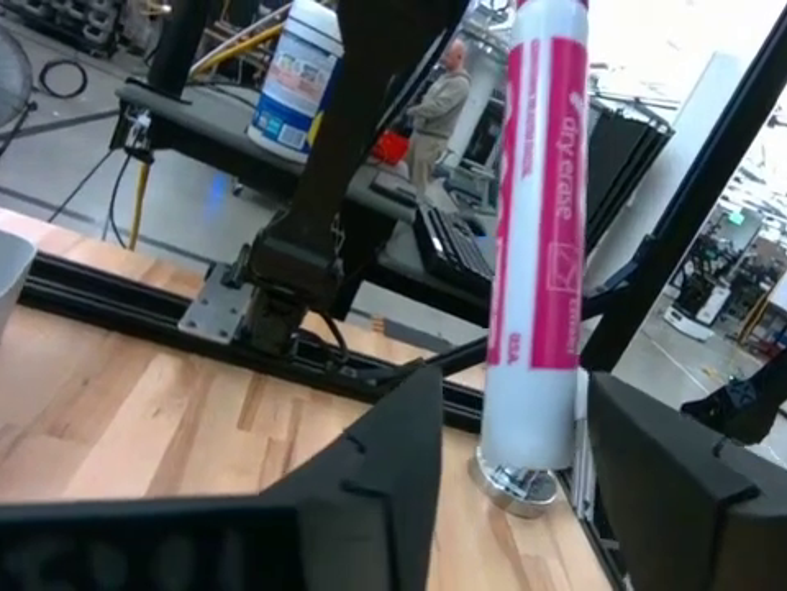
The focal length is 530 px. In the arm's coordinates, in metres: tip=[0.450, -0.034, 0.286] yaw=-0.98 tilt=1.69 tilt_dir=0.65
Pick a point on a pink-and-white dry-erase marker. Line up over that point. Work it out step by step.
Pink-and-white dry-erase marker: pixel (536, 247)
Going straight down, the gripper lands at: (522, 393)
Gap right in the image ≈ -0.009 m (as if seen from straight overhead; perspective puts the point's pixel right of the landing spot)
Gap up in the image ≈ 0.006 m
Image right, in the arm's axes = (cos(yaw), sin(yaw)) = (cos(-0.98), sin(-0.98)) = (0.557, -0.830)
Image up, in the arm's axes = (-sin(yaw), cos(yaw)) = (0.830, 0.557)
Move = gap right · image right + gap up · image up = -0.009 · (0.557, -0.830) + 0.006 · (0.830, 0.557) = (0.000, 0.011) m
Target = tip + move = (0.450, -0.034) + (0.000, 0.011) = (0.450, -0.023) m
Length of the move = √(0.000² + 0.011²) = 0.011 m
Lined up already (within 0.02 m)? 0.011 < 0.02, so yes
